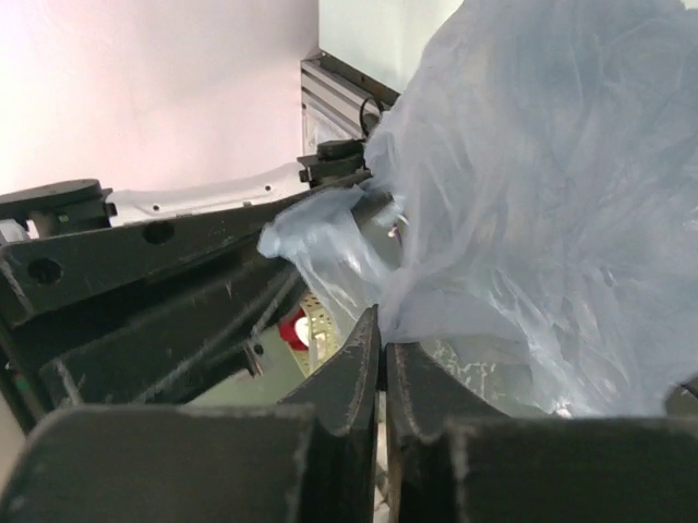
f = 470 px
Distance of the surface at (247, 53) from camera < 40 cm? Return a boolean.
False
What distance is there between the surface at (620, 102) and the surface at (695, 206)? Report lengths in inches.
About 1.6 in
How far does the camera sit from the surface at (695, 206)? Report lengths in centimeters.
About 13.9 cm
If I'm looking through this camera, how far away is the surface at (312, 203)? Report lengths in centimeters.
About 16.5 cm
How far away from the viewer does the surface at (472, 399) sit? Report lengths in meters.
About 0.077 m
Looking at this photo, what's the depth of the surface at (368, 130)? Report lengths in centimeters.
About 63.9 cm
